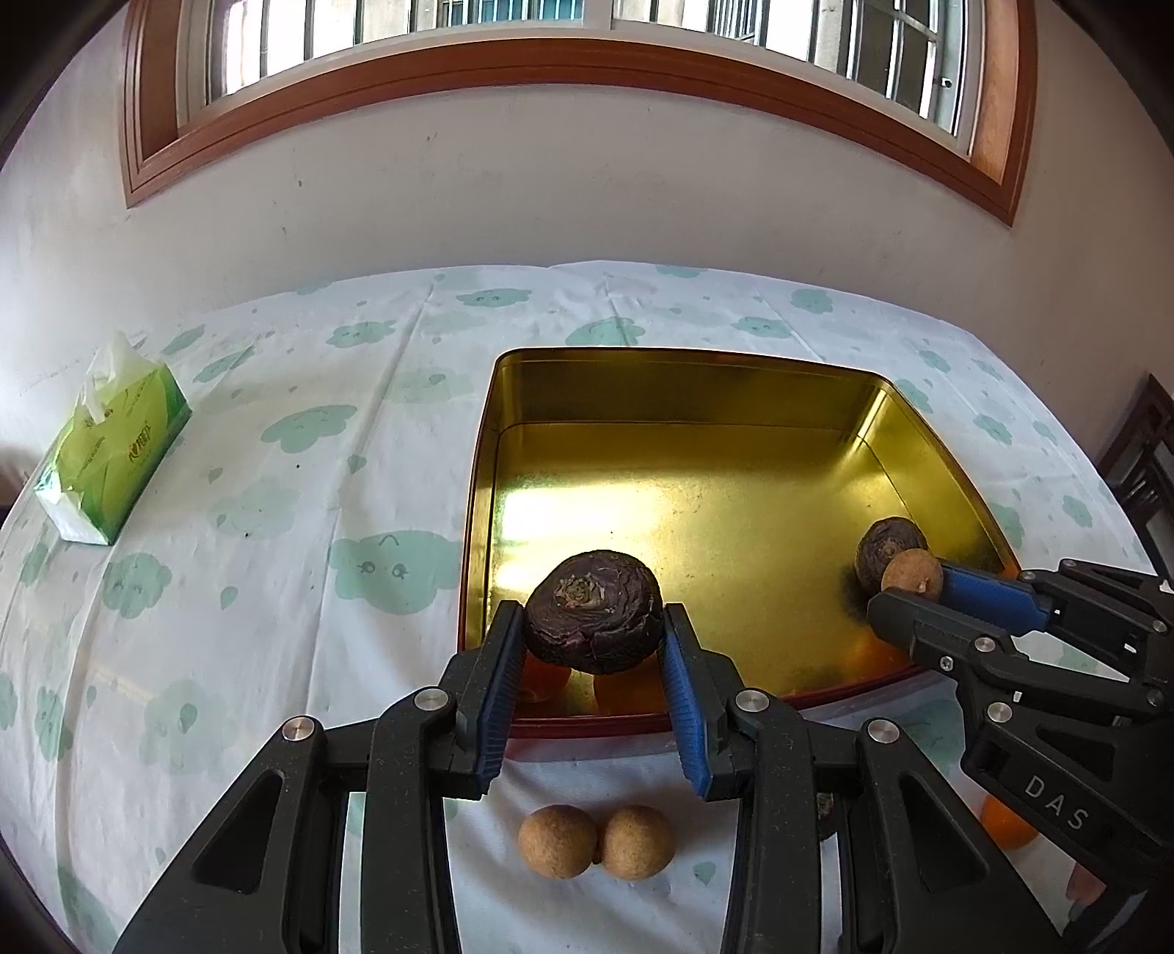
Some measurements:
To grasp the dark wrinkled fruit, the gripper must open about 3.4 centimetres.
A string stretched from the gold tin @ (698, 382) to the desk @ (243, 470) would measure 27.6 centimetres.
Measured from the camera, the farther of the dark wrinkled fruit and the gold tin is the gold tin.
